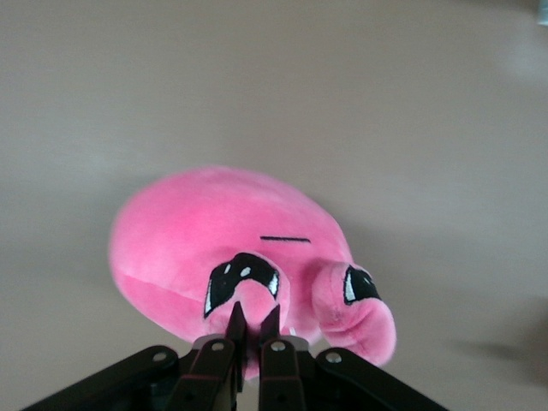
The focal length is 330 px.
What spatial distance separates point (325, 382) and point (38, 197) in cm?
39.4

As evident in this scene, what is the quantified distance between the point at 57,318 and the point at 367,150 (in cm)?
41.3

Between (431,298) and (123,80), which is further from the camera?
(431,298)

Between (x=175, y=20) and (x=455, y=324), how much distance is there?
0.506 metres

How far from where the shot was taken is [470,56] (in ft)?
1.358

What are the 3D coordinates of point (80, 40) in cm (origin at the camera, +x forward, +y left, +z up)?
(36.9, 22.0, 18.9)

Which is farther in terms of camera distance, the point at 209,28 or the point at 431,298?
the point at 431,298

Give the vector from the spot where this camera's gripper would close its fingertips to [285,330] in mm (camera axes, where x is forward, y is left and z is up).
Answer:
(13, -15, -3)

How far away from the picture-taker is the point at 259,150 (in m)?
0.393

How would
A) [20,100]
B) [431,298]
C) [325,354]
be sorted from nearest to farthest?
[325,354], [20,100], [431,298]

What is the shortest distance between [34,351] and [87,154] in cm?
23.3

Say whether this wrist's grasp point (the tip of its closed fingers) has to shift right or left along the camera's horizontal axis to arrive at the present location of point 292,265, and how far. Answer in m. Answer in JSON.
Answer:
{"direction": "right", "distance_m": 0.020}

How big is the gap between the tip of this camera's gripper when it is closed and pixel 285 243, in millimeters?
65

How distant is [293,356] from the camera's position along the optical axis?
11.3cm

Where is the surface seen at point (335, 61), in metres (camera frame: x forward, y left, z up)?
(0.398, -0.070, 0.178)

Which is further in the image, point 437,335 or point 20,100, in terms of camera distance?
point 437,335

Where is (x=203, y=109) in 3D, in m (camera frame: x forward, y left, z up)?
(0.385, 0.085, 0.116)

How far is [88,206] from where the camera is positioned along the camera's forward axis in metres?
0.376

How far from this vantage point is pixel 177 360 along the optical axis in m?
0.113

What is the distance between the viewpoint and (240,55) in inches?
15.22

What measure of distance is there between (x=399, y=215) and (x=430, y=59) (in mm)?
197

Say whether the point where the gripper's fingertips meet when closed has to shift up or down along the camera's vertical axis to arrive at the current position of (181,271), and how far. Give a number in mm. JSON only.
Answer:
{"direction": "up", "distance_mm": 21}

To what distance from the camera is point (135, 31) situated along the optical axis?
1.228 feet

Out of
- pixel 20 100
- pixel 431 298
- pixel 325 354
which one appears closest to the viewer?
pixel 325 354

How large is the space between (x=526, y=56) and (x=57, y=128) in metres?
0.576

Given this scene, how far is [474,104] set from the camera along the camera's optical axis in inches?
16.40

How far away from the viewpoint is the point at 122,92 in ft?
1.230
